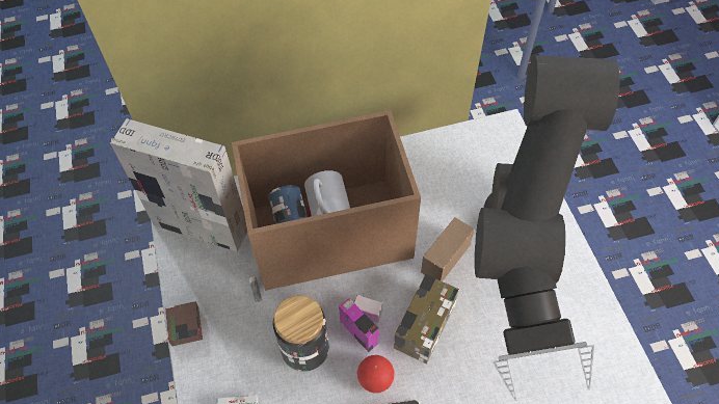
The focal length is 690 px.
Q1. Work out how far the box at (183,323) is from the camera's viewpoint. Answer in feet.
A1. 4.2 ft

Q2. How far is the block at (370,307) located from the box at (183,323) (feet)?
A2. 1.2 ft

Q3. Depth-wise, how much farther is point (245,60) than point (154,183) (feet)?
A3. 0.9 ft

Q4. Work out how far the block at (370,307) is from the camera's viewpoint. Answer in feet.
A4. 4.2 ft

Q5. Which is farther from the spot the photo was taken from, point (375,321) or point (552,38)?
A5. Point (552,38)

